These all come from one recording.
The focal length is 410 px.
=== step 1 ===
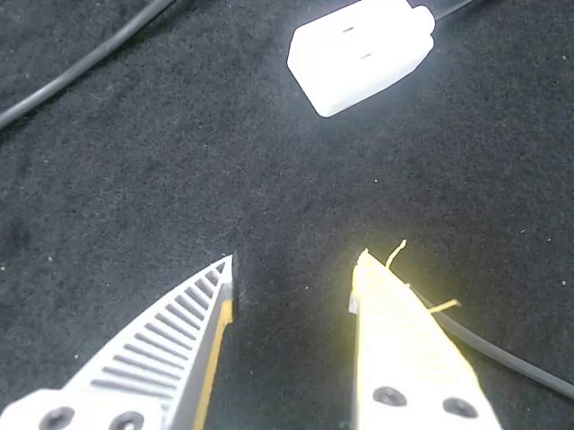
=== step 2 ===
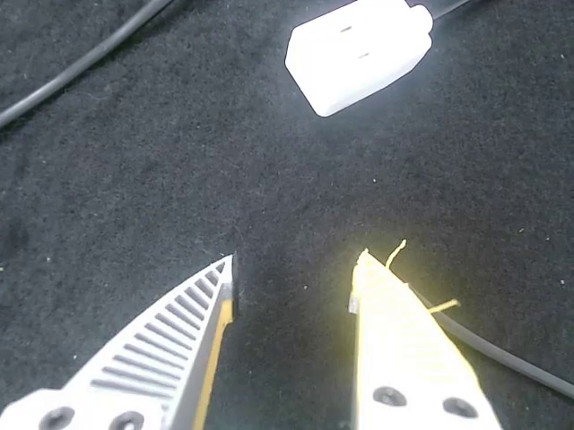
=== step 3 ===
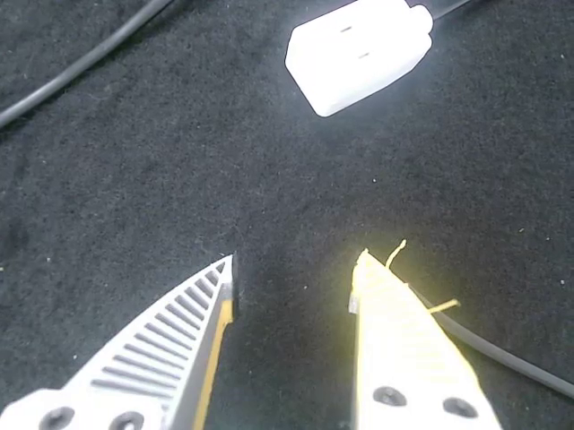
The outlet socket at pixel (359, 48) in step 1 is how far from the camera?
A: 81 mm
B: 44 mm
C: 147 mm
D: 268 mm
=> C
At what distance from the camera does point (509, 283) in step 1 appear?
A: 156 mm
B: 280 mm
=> A
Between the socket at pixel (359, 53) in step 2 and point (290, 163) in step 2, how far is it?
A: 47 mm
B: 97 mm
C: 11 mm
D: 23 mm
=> A
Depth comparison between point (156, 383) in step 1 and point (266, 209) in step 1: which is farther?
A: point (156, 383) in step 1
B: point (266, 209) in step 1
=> B
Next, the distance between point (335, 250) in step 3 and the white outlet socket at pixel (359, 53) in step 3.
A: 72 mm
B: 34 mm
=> A
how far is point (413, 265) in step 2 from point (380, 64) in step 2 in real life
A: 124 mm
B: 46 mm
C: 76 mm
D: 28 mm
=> C
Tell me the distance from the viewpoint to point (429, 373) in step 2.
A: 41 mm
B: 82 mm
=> B
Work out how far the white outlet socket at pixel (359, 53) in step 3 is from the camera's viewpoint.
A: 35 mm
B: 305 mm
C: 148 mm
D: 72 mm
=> C
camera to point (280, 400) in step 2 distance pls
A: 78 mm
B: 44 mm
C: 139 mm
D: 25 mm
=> C
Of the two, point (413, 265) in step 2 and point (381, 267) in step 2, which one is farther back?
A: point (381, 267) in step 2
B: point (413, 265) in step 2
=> B
